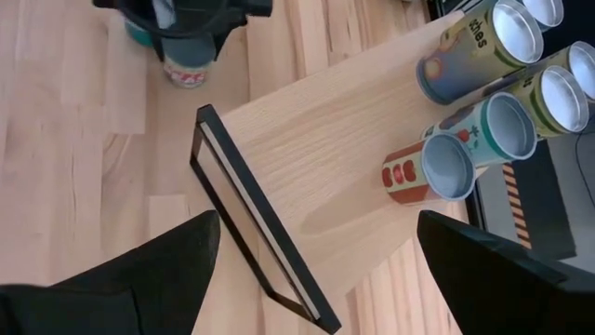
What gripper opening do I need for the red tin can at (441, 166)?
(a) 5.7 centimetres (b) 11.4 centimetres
a
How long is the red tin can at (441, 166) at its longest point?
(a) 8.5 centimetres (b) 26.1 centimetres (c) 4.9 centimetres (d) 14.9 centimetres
a
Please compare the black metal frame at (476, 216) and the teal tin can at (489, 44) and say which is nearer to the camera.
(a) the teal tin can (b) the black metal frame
a
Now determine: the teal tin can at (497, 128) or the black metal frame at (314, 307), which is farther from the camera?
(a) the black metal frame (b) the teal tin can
b
